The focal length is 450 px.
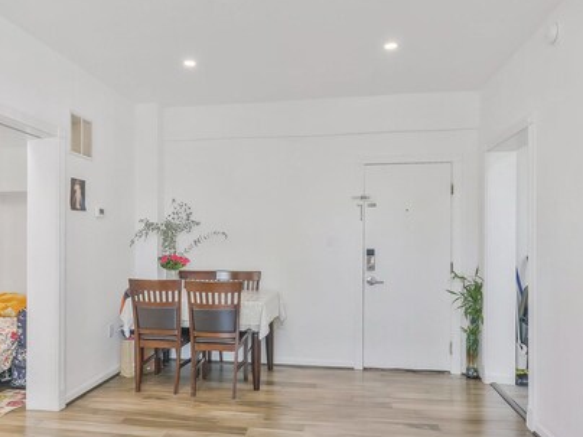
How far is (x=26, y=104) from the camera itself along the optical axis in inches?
118

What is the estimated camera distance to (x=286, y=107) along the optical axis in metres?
4.67

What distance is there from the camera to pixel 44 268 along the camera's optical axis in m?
3.23

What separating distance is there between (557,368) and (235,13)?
2.92m

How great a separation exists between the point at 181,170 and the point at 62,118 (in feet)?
4.97

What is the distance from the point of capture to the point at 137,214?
4494 millimetres

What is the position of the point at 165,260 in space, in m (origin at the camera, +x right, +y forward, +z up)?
(-1.18, 4.10, -0.40)

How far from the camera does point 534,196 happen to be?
10.2ft

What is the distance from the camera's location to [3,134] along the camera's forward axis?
471cm

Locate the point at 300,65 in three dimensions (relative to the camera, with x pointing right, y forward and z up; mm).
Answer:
(64, 3702, 1208)

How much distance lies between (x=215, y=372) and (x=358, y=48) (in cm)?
309

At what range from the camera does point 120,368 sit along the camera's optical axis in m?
4.09

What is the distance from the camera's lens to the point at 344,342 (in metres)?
4.47

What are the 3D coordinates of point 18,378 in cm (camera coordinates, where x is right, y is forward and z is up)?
(-235, 363, -137)

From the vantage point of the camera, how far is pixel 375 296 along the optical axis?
4482mm

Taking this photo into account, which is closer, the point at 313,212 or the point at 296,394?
the point at 296,394

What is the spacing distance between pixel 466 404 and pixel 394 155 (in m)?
2.35

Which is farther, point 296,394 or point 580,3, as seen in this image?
point 296,394

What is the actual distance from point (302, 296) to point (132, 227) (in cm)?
185

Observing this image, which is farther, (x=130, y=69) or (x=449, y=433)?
(x=130, y=69)

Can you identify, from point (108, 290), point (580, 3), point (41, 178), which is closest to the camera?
point (580, 3)

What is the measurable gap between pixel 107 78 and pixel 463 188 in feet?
11.2

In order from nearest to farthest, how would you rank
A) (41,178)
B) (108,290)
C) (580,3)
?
(580,3), (41,178), (108,290)
